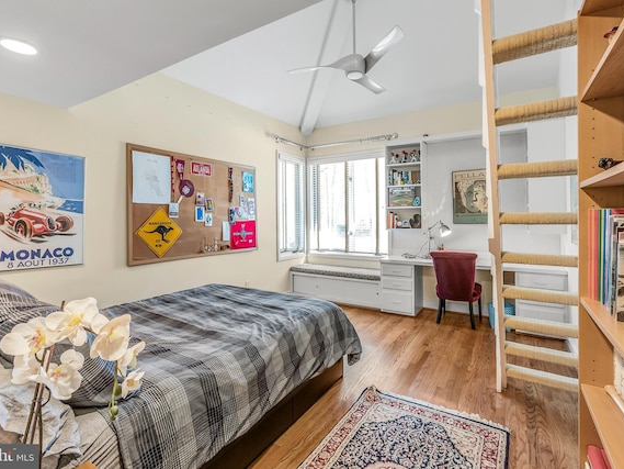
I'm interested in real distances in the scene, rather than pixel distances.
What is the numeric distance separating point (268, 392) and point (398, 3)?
3867 mm

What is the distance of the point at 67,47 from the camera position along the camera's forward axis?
173 cm

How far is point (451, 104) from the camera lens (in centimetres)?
430

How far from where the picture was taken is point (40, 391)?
0.59m

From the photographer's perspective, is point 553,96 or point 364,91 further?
point 364,91

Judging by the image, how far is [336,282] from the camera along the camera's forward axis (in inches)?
188

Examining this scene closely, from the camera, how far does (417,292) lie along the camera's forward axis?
428cm

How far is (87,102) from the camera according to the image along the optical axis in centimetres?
281

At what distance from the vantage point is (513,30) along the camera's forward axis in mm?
3306

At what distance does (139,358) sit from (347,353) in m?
1.48

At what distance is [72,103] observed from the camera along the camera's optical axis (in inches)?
101

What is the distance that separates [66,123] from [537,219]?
350 centimetres

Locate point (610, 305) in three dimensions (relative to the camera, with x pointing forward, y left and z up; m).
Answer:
(1.03, -0.97, -0.23)

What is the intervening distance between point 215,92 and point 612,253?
399 centimetres

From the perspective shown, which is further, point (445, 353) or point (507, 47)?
point (445, 353)

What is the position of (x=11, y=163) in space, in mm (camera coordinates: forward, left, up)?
(2387, 2232, 529)

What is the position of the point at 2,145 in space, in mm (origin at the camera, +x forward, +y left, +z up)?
(2347, 2258, 648)

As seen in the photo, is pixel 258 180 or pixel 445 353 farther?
pixel 258 180

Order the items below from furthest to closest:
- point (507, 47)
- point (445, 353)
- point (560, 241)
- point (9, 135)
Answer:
1. point (560, 241)
2. point (445, 353)
3. point (9, 135)
4. point (507, 47)

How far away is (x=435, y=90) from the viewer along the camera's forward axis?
13.9ft

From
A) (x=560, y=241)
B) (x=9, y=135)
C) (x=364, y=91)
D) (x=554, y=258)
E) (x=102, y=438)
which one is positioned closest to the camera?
(x=102, y=438)

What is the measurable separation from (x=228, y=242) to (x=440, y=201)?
296cm

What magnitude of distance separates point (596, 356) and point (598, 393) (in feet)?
0.42
